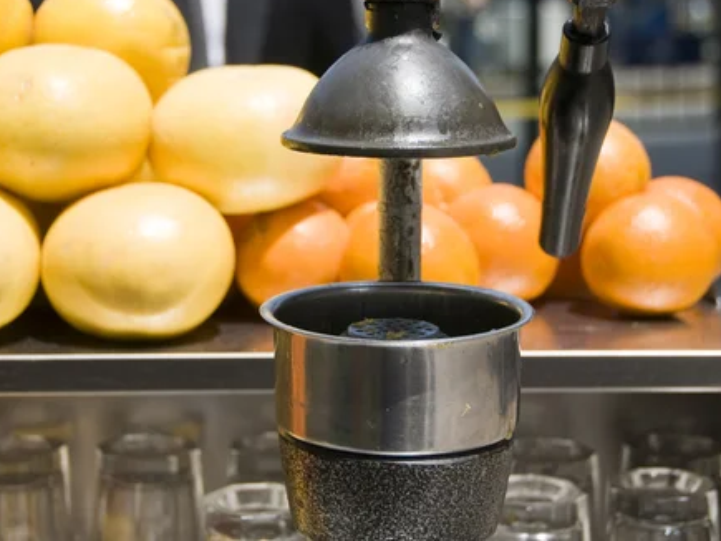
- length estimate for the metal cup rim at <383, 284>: 5.0 inches
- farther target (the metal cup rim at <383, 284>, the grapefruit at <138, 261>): the grapefruit
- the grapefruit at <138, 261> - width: 4.5 inches
